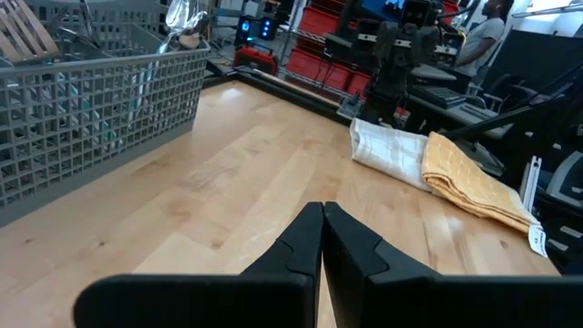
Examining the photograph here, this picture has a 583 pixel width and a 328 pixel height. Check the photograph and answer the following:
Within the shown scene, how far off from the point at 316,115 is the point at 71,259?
600mm

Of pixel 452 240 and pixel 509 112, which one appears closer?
pixel 452 240

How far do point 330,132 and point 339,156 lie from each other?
0.112 meters

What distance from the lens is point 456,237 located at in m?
0.460

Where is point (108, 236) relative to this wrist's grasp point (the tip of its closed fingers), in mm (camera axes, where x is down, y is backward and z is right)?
(43, -152, -175)

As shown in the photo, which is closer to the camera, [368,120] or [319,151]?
[319,151]

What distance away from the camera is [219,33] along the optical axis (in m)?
4.793

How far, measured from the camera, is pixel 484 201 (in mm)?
555

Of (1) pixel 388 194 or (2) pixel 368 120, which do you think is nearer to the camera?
(1) pixel 388 194

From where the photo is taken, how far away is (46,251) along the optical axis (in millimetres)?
231

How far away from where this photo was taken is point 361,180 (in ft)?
1.698

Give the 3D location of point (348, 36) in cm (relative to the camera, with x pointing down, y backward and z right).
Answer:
(-55.9, -126.6, 23.5)

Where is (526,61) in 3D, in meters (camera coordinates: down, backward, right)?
(-1.370, -3.793, 3.031)

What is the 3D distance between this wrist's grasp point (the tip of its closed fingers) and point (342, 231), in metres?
0.029

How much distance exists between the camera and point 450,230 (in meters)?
0.471

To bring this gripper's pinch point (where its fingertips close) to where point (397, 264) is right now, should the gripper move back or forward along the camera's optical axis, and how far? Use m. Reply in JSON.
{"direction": "back", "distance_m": 0.047}

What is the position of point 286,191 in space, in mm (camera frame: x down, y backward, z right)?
(35, -416, -10)

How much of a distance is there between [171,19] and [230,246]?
292 mm

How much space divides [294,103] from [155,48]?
0.429 m

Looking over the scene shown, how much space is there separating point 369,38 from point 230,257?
1.532ft

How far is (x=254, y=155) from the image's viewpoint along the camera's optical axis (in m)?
0.474

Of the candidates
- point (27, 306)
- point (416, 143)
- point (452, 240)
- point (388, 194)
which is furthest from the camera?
point (416, 143)

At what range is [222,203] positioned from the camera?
0.350m

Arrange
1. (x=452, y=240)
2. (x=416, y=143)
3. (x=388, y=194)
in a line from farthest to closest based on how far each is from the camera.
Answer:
1. (x=416, y=143)
2. (x=388, y=194)
3. (x=452, y=240)

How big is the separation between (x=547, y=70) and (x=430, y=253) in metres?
4.390

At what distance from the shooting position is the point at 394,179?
0.569 meters

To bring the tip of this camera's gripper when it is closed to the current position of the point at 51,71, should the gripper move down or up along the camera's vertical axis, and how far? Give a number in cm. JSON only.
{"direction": "up", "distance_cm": 9.1}
